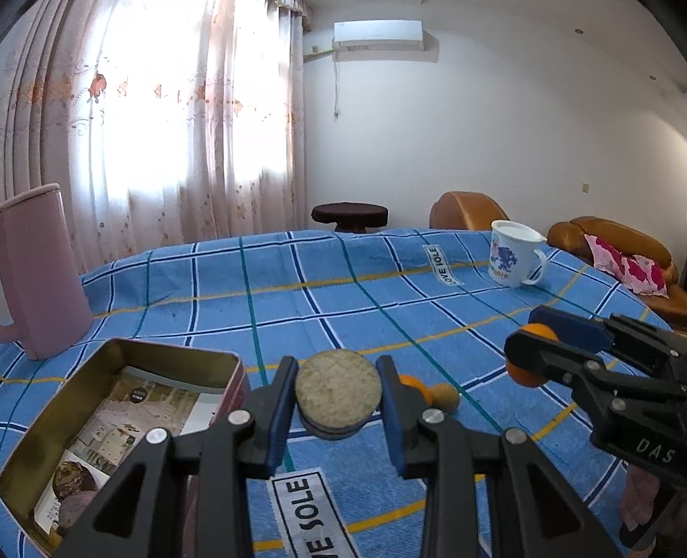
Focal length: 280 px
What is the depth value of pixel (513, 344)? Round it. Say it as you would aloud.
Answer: twelve centimetres
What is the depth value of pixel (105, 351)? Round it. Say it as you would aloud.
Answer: eighteen centimetres
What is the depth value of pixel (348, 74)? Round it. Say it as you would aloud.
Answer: two hundred eleven centimetres
